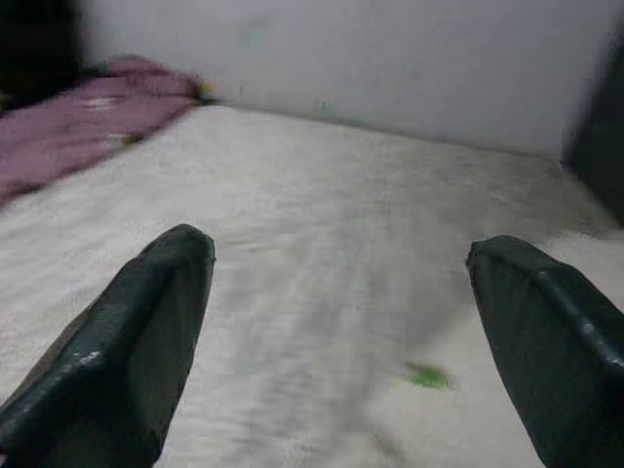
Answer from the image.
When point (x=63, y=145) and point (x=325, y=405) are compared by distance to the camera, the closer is point (x=325, y=405).
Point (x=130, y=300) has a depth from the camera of 63 millimetres.
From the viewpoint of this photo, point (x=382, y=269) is 723 millimetres away.
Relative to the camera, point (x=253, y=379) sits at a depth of 505 millimetres.
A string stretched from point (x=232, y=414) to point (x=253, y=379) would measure 53 millimetres.
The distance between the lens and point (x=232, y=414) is 462 millimetres.
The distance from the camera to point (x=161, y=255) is 76 millimetres.
